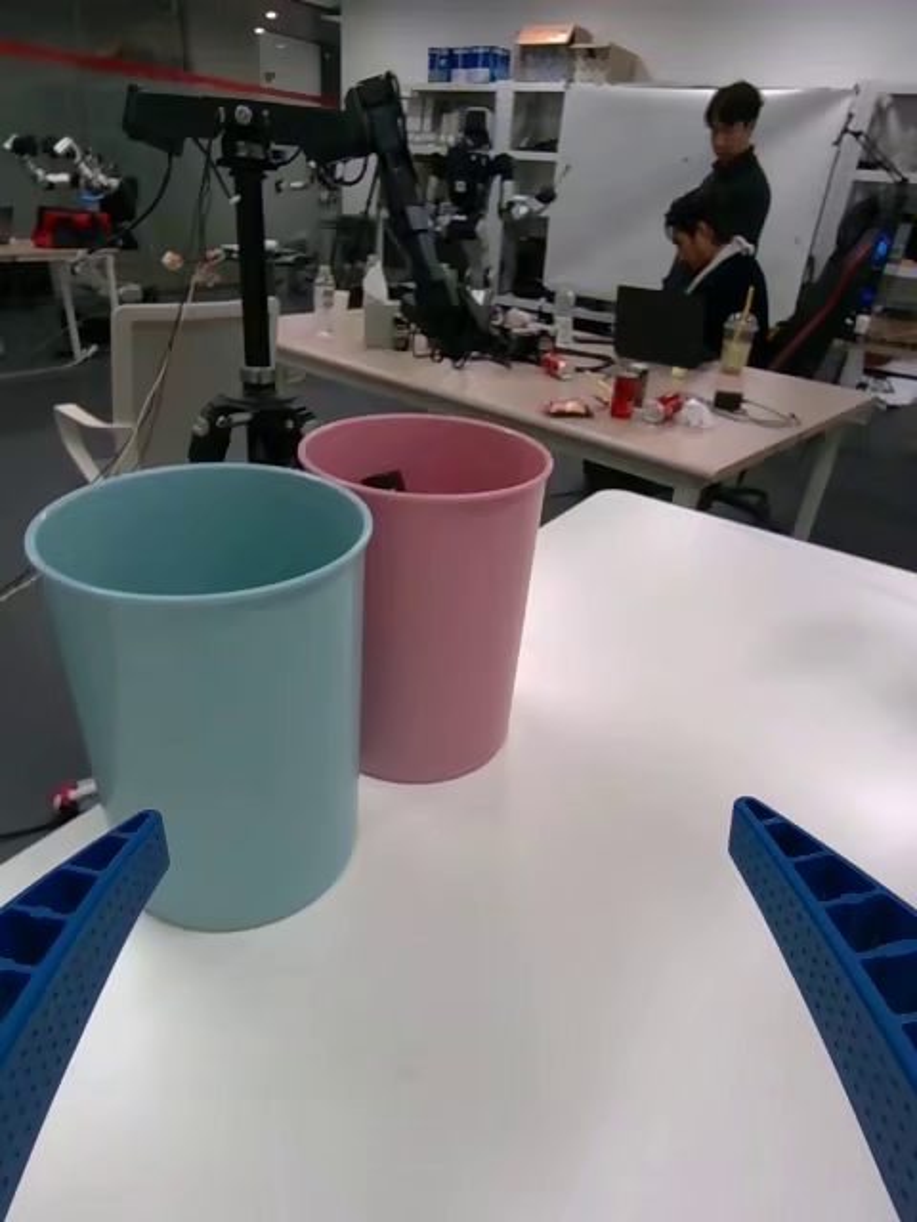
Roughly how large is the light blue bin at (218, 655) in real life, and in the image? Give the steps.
Real span ≈ 26.4 cm
Edge pixels: (178, 468), (309, 902)
Span in the image = √((309 − 178)² + (902 − 468)²) = 453 px
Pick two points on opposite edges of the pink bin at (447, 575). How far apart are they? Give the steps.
Real span ≈ 26.0 cm
Edge pixels: (416, 415), (485, 760)
Span in the image = √((485 − 416)² + (760 − 415)²) = 352 px
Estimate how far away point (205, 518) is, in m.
0.446
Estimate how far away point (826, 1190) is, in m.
0.329
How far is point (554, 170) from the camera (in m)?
6.482
